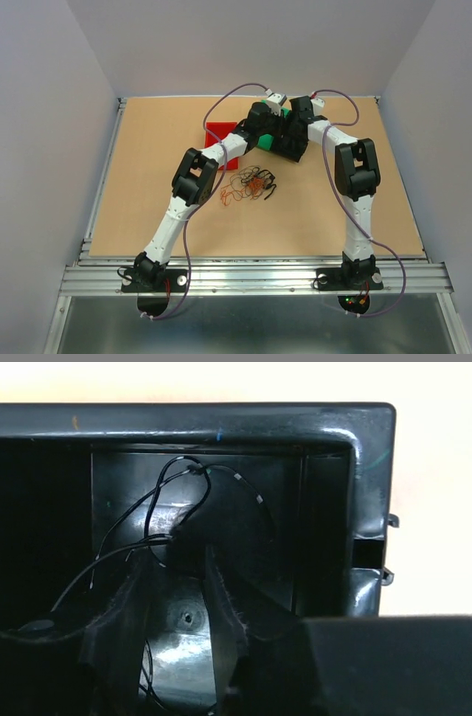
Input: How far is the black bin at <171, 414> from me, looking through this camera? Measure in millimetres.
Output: Roughly 89 millimetres
